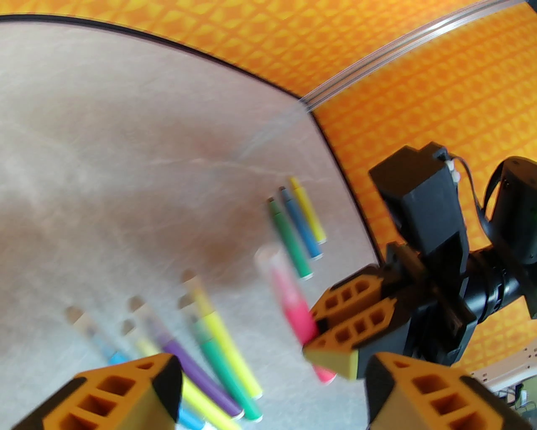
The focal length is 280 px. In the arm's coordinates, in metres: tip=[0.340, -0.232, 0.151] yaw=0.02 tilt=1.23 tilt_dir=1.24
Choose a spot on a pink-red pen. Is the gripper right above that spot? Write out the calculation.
Pink-red pen: at (289, 298)
Where the gripper would land: (121, 364)
Offset right in the picture ≈ 0.047 m
Offset up in the picture ≈ 0.040 m
Picture right, in the arm's axes = (cos(yaw), sin(yaw)) = (cos(0.02), sin(0.02)) = (1.000, 0.020)
Picture up, in the arm's axes = (-sin(yaw), cos(yaw)) = (-0.020, 1.000)
Move = offset right · picture right + offset up · picture up = 0.047 · (1.000, 0.020) + 0.040 · (-0.020, 1.000) = (0.046, 0.041) m
Goal = tip + move = (0.340, -0.232) + (0.046, 0.041) = (0.386, -0.191) m
Distance to move = √(0.046² + 0.041²) = 0.062 m
Lined up (within 0.02 m)? 0.062 ≥ 0.02, so no
